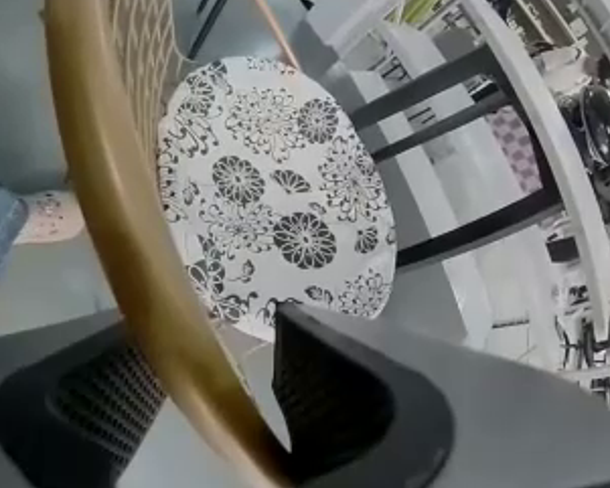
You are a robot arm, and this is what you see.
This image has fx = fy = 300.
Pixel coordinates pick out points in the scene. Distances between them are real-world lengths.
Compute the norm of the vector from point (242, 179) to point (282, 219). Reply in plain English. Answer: They're about 7.9 centimeters apart.
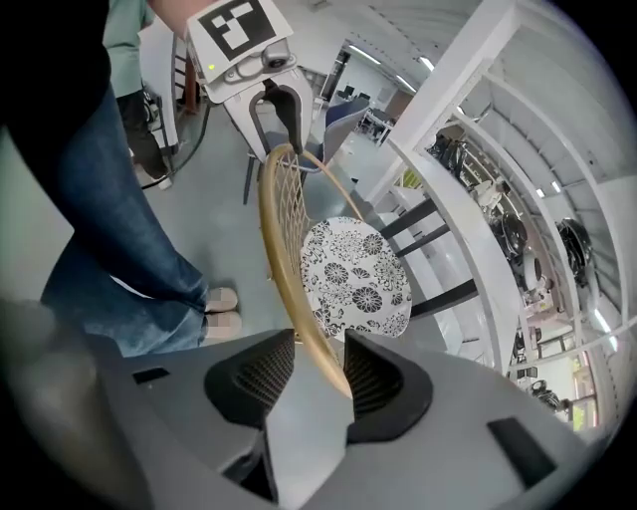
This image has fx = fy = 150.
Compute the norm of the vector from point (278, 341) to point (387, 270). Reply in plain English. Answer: They're about 52.2 centimeters apart.
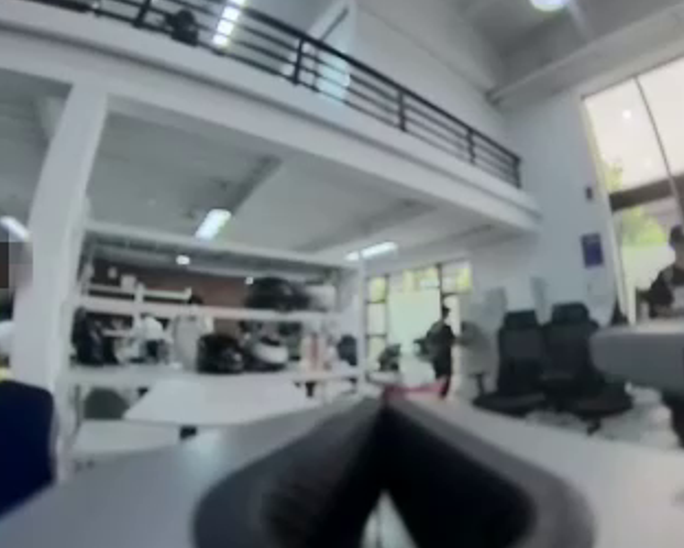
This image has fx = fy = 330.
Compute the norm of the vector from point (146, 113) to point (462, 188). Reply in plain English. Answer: They're about 284.7 centimeters apart.
